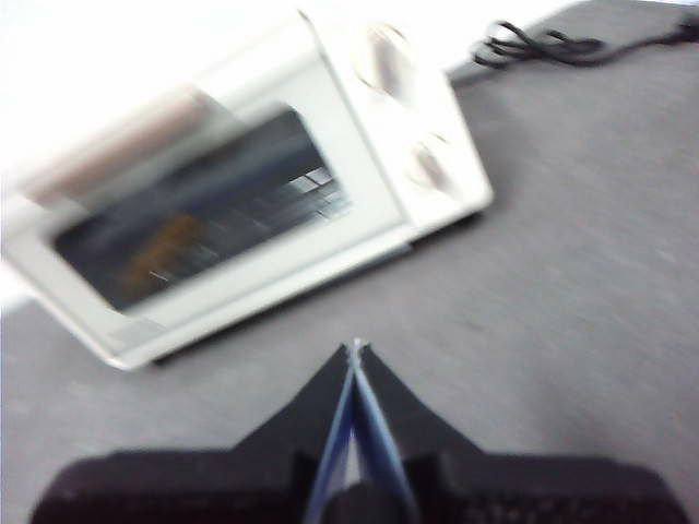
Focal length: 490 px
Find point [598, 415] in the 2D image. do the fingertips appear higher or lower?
higher
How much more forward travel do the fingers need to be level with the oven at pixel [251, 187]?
23.9 cm
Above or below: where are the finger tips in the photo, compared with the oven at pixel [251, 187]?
below
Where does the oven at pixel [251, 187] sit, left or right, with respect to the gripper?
left
